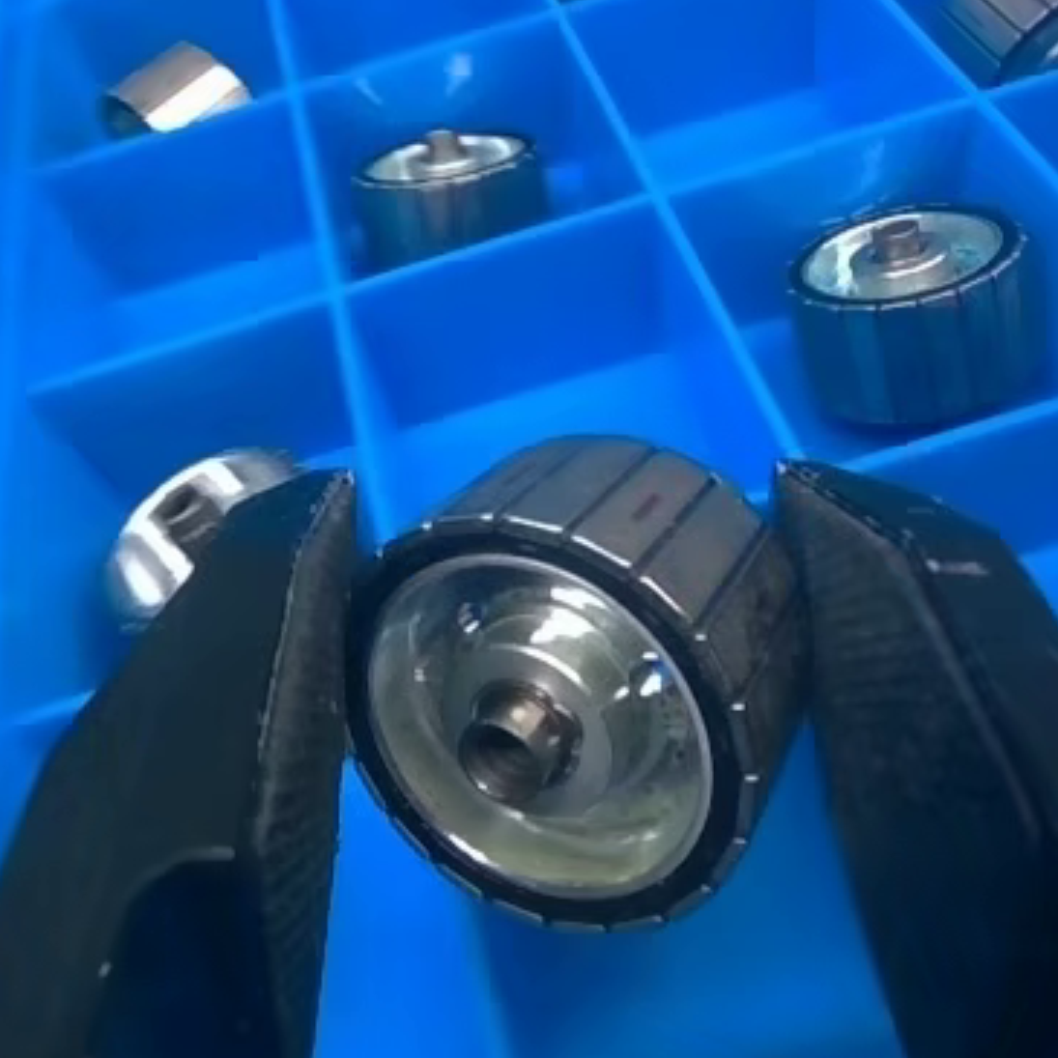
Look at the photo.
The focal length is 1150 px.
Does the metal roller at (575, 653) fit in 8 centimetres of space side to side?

Yes

